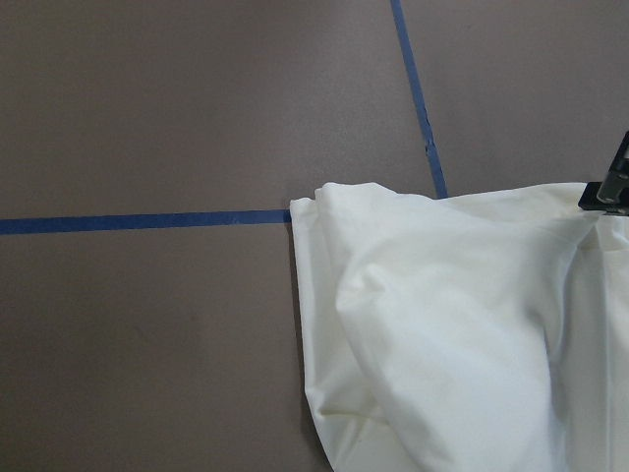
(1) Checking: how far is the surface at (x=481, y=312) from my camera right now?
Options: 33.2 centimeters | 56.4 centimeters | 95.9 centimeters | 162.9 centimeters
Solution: 33.2 centimeters
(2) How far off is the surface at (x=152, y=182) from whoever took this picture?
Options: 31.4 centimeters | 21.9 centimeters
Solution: 31.4 centimeters
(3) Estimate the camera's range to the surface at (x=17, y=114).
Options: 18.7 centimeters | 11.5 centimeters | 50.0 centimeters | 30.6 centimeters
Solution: 30.6 centimeters
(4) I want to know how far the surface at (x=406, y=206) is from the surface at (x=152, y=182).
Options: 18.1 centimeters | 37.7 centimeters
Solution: 18.1 centimeters
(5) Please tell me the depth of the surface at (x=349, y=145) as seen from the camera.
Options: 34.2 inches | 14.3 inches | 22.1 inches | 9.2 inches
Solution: 14.3 inches
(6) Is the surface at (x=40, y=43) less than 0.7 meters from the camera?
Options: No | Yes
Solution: Yes
